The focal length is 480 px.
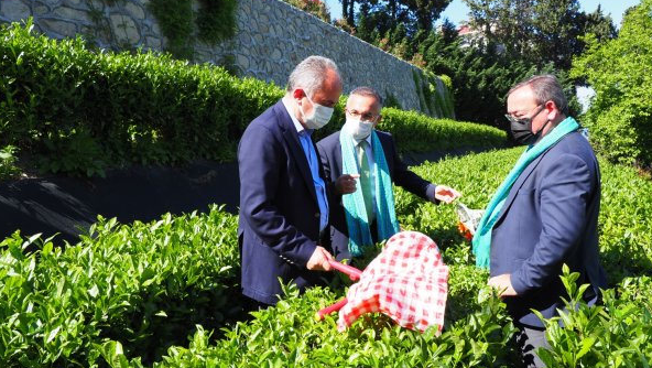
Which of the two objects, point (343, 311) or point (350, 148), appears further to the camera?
point (350, 148)

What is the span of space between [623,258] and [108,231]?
3813mm

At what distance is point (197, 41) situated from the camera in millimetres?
10710

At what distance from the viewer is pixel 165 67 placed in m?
6.31

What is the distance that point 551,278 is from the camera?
2.39m

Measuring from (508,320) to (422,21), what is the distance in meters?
41.7

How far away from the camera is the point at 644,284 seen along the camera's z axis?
9.29 feet

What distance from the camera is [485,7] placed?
45628 millimetres

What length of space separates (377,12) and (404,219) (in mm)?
34723

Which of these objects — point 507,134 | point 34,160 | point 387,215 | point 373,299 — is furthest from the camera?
point 507,134

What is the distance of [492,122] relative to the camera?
124 feet

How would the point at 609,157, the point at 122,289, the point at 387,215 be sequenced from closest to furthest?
1. the point at 122,289
2. the point at 387,215
3. the point at 609,157

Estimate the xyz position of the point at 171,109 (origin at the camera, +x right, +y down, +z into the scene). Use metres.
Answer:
(-2.06, -0.99, 6.36)

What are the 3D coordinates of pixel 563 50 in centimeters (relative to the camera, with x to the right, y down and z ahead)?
(2360, -1330, 4741)

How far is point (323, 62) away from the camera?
2797 millimetres

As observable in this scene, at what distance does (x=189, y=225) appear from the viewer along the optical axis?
343 centimetres

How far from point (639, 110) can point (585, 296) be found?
1955 cm

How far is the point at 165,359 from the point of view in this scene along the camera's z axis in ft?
6.09

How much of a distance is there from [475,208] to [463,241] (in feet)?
2.59

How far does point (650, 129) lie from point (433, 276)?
2131cm

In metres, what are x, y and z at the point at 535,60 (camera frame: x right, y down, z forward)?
(20.86, -12.32, 47.42)

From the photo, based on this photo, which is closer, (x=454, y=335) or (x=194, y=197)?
(x=454, y=335)

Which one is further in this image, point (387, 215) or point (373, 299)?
point (387, 215)
